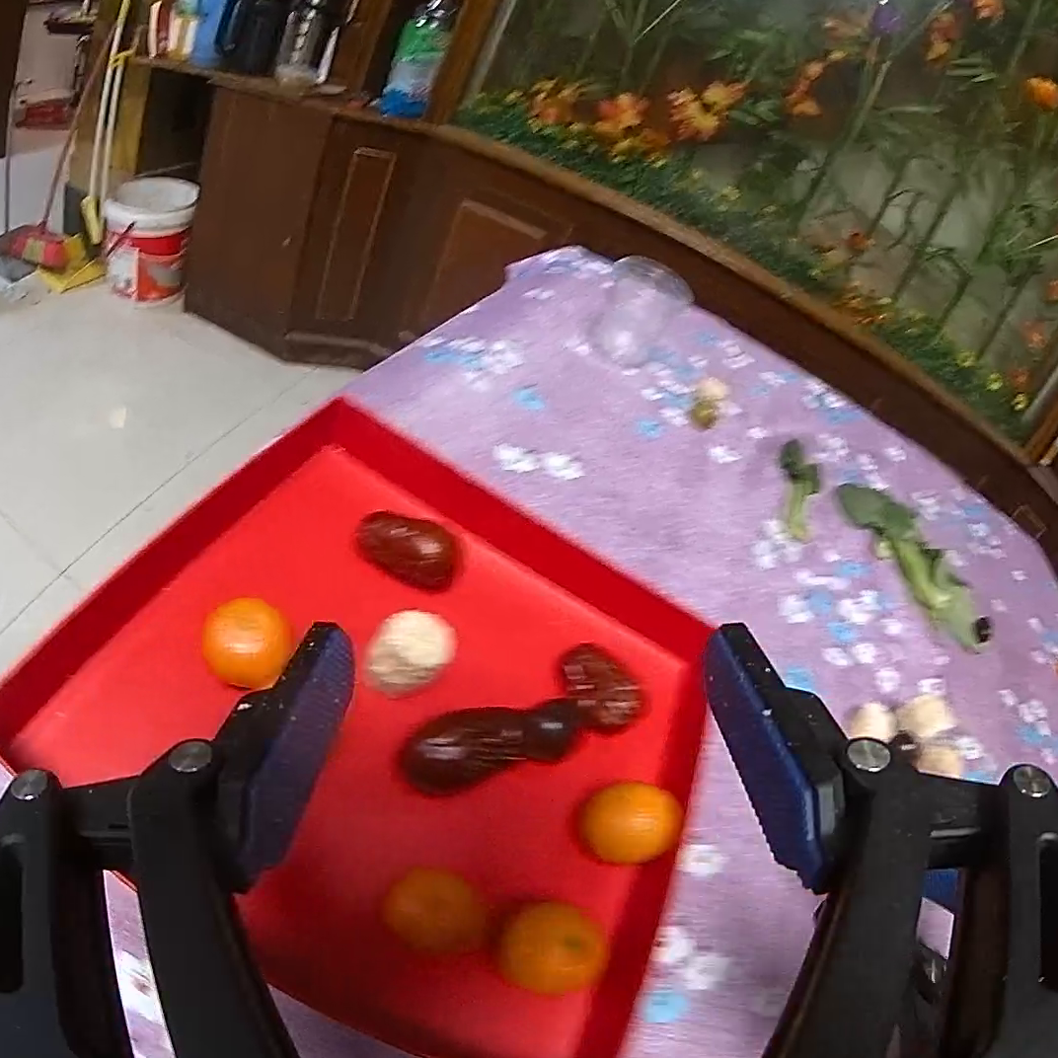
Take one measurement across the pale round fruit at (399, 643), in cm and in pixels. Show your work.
True size ~ 2.9 cm
Edges: (380, 624), (434, 679)
Apparent size = sqrt((434 - 380)**2 + (679 - 624)**2) = 77 px
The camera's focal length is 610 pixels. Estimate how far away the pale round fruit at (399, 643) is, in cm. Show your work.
Depth = focal length * true size / apparent size = 610 * 2.9 / 77 = 23.0 cm
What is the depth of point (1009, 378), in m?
1.232
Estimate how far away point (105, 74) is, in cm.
121.8
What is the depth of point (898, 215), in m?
1.169
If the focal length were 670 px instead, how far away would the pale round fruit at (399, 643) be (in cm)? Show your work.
Depth = focal length * true size / apparent size = 670 * 2.9 / 77 = 25.2 cm
